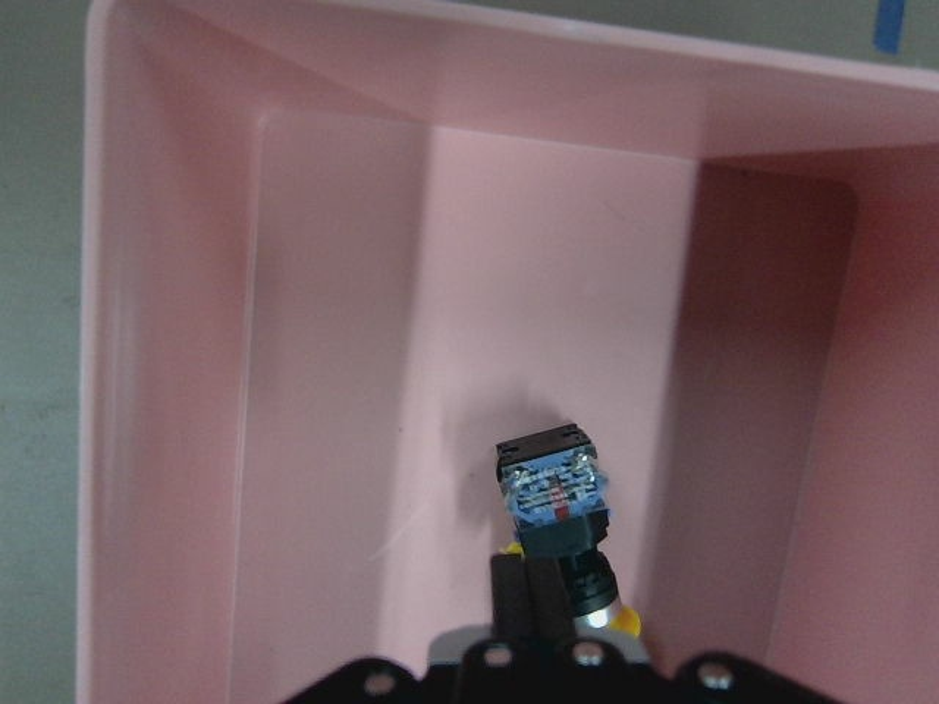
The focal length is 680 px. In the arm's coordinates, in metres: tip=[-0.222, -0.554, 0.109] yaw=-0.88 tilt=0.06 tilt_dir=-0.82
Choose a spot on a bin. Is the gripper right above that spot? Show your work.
Bin: at (399, 235)
Where the gripper would land: (490, 479)
Gap right in the image ~ -0.031 m
Gap up in the image ~ 0.093 m
Image right, in the arm's axes = (cos(yaw), sin(yaw)) = (cos(-0.88), sin(-0.88)) = (0.637, -0.771)
Image up, in the arm's axes = (-sin(yaw), cos(yaw)) = (0.771, 0.637)
Move = gap right * image right + gap up * image up = -0.031 * (0.637, -0.771) + 0.093 * (0.771, 0.637) = (0.052, 0.083) m
Target = tip + move = (-0.222, -0.554) + (0.052, 0.083) = (-0.170, -0.471) m
Length of the move = sqrt(0.052**2 + 0.083**2) = 0.098 m
Lined up (within 0.02 m)? 0.098 >= 0.02, so no
